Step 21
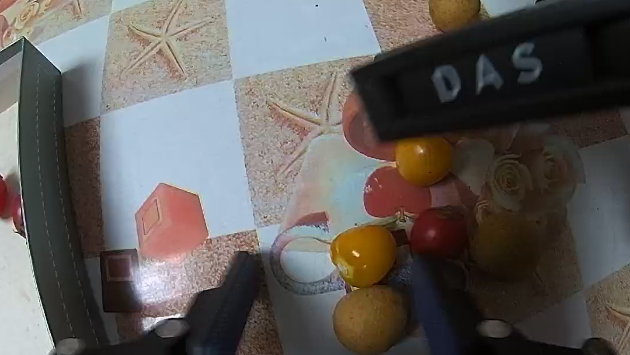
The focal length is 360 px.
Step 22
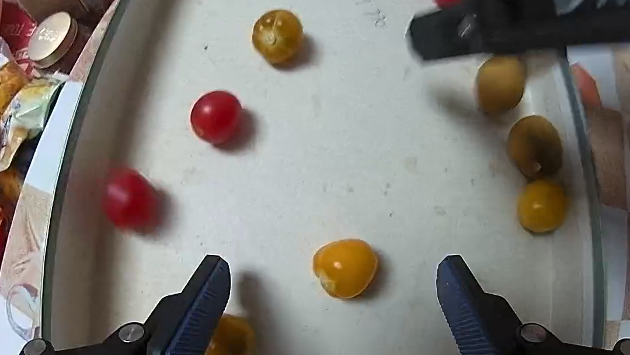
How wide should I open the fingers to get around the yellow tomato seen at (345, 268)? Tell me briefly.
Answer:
That'd be about 0.022 meters.
